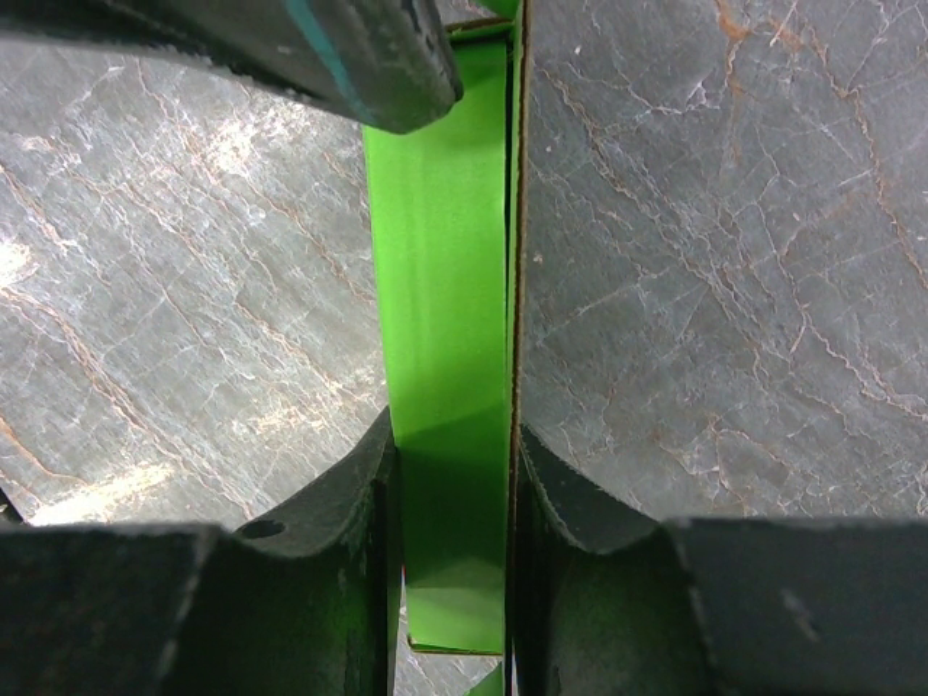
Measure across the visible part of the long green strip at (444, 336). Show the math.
Physical size ≈ 2.3 cm
Endpoints: (381, 336), (513, 338)
Apparent size = √((513 - 381)² + (338 - 336)²) = 132 px
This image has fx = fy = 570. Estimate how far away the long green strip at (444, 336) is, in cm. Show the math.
Depth = focal length × physical size / apparent size = 570 × 2.3 / 132 = 9.9 cm
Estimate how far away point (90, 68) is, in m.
0.172
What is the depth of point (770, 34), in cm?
16.5
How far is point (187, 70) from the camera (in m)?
0.172
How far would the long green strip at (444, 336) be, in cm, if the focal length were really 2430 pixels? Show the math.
Depth = focal length × physical size / apparent size = 2430 × 2.3 / 132 = 42.3 cm
